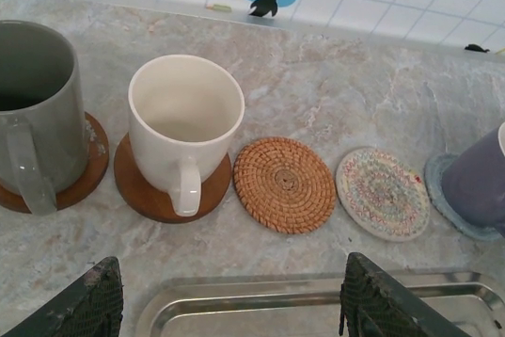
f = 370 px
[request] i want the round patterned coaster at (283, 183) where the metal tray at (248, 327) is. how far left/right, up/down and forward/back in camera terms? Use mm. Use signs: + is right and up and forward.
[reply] [-39, -107, -77]
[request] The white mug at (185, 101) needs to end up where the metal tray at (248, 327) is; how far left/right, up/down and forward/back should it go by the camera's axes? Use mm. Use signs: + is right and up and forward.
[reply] [+51, -180, -14]
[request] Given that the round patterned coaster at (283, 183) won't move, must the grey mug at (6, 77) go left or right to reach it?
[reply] right
